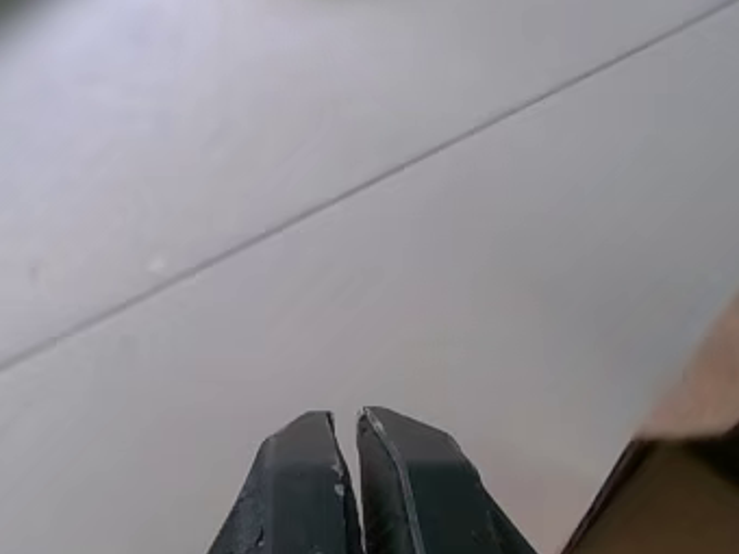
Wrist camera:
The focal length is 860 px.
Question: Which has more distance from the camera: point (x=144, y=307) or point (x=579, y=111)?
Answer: Point (x=579, y=111) is deeper.

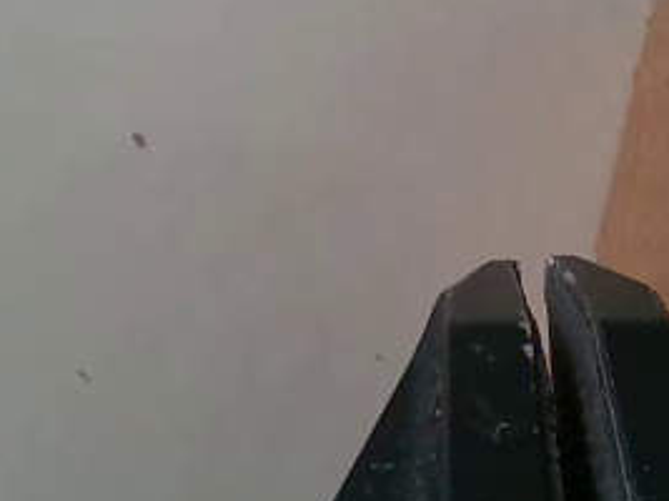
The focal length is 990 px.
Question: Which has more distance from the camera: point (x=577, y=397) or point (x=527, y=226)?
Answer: Point (x=527, y=226) is deeper.

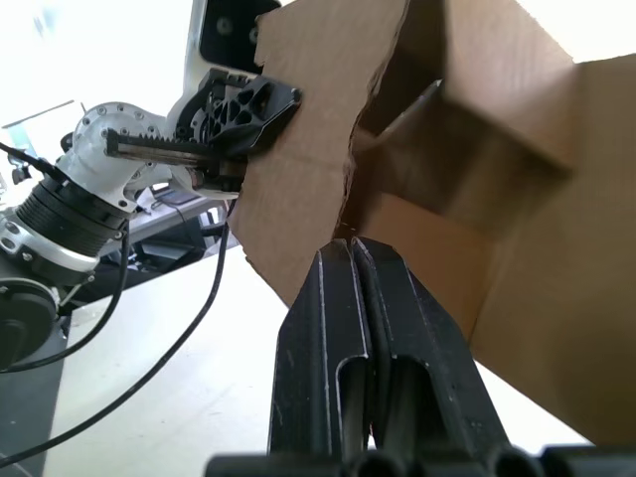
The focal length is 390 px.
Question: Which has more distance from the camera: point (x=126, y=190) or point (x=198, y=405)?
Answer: Point (x=198, y=405) is deeper.

